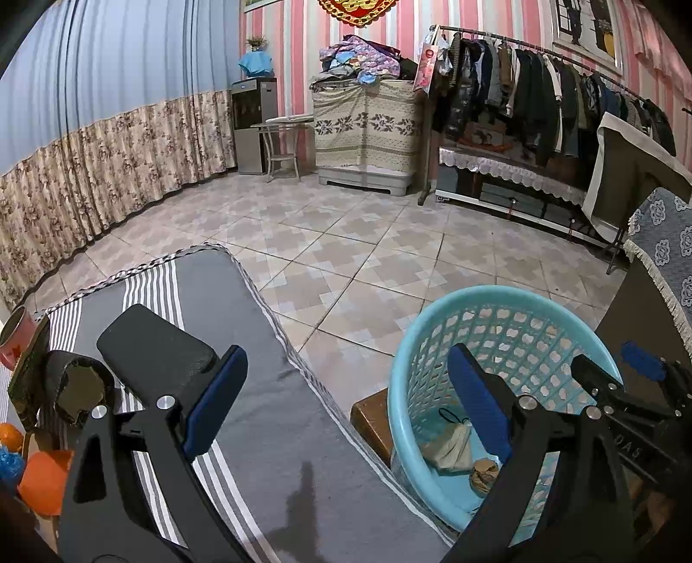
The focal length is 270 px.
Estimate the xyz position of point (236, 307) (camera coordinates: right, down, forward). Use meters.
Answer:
(-0.118, 0.034, 0.272)

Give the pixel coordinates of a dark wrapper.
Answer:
[75, 389]

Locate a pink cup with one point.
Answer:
(15, 338)

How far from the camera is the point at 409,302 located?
988mm

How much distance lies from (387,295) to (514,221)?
1344 mm

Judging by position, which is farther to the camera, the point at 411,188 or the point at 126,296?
the point at 411,188

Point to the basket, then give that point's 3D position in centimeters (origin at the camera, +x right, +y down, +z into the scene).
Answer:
(432, 329), at (8.0, 4.9, 23.4)

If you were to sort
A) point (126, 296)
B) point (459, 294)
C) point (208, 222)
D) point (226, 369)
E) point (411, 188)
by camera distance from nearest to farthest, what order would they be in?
point (226, 369) → point (459, 294) → point (126, 296) → point (208, 222) → point (411, 188)

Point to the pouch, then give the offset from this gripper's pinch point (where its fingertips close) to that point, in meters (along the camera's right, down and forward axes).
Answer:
[452,448], offset (0.150, 0.208, 0.166)

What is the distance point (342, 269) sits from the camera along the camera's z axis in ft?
3.808

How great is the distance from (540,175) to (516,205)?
302 millimetres

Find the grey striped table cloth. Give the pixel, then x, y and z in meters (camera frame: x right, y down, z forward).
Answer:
(268, 415), at (-0.057, 0.104, 0.173)

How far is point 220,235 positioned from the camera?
56.72 inches

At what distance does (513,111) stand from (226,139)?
2657 mm

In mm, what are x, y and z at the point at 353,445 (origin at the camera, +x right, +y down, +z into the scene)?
(5, 120, 161)

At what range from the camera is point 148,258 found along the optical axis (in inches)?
49.42

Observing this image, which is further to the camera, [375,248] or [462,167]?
[462,167]

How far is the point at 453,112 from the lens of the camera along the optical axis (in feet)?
4.369

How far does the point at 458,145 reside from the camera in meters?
1.711

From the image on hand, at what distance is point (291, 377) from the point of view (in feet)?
0.671

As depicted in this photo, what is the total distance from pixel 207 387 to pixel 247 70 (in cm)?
293.4

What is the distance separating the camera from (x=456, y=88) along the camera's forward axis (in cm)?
127.1
